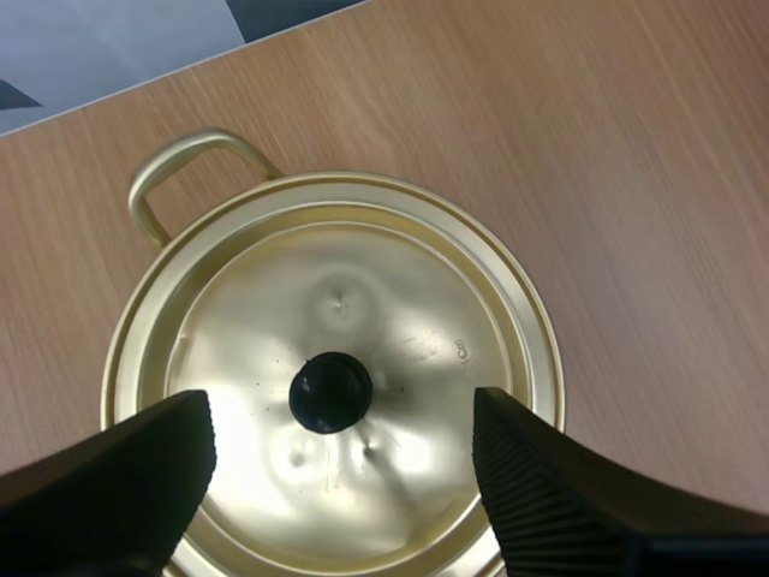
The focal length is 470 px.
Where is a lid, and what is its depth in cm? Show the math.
Pixel: (338, 403)
Edge pixels: (106, 375), (560, 375)
Span in pixels = 560 − 106 = 454 px
True span ≈ 17.8 cm
Distance = focal length × true span ÷ span in pixels = 470 × 17.8 ÷ 454 = 18.4 cm
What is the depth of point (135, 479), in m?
0.08
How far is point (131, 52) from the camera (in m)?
0.26
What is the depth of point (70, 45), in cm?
24.6
